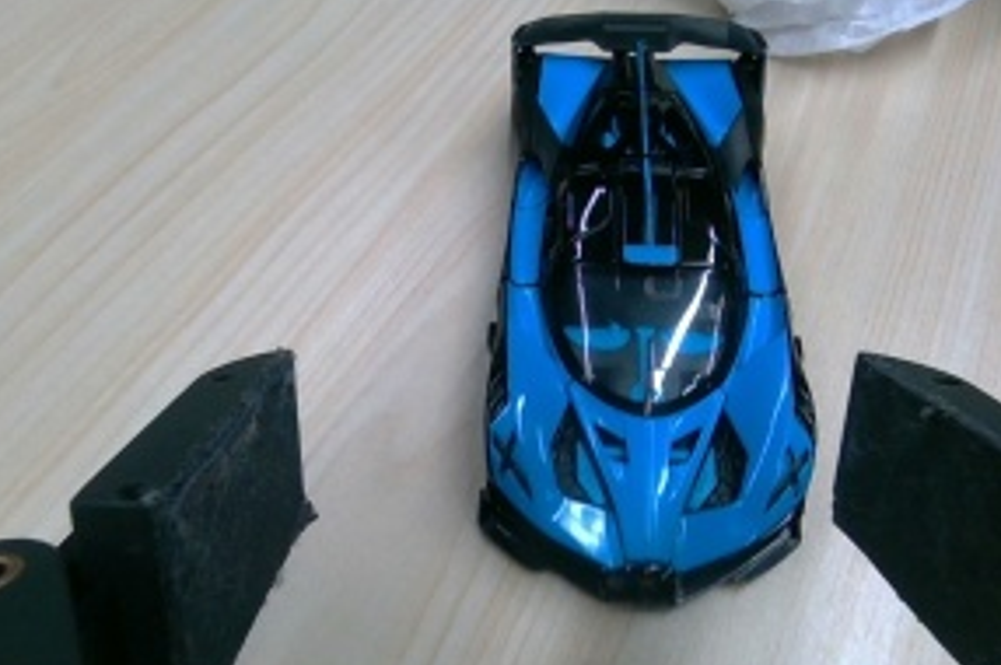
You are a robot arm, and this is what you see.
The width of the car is 6.3 centimeters.
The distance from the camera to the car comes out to 15.3 centimeters.
